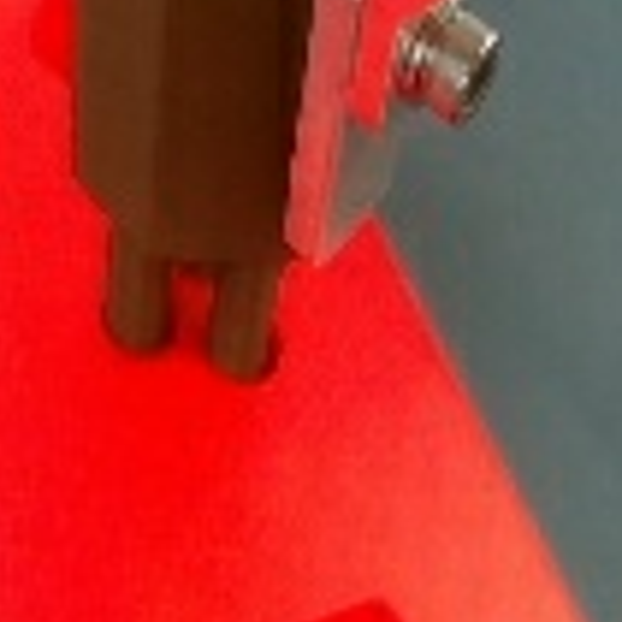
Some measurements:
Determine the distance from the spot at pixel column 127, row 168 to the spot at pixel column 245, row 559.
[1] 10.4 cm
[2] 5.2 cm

2

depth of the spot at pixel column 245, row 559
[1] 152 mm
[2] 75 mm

1

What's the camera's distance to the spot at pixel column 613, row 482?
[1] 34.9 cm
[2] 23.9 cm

2

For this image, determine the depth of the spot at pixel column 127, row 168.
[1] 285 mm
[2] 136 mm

2

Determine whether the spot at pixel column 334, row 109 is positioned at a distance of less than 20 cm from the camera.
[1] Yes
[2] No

1

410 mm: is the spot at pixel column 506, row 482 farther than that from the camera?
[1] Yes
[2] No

2

